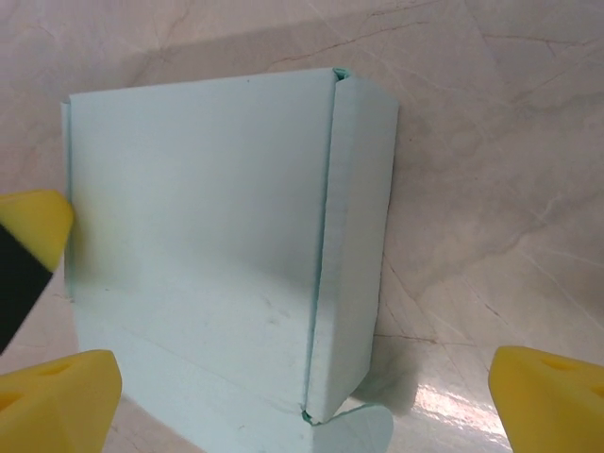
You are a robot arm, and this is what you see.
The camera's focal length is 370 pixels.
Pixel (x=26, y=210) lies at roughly one hundred fifty-one millimetres from the camera.
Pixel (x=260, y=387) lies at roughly one hundred twenty-two millimetres from the camera.
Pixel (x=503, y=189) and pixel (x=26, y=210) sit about one hundred seventy-nine millimetres from each other.
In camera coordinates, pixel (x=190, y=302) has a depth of one hundred thirty-eight millimetres.
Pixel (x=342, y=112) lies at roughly one hundred millimetres from the camera.
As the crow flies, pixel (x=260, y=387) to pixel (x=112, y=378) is forty-eight millimetres.
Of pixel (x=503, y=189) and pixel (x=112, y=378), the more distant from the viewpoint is pixel (x=503, y=189).
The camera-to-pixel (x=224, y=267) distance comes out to one hundred twenty-six millimetres.
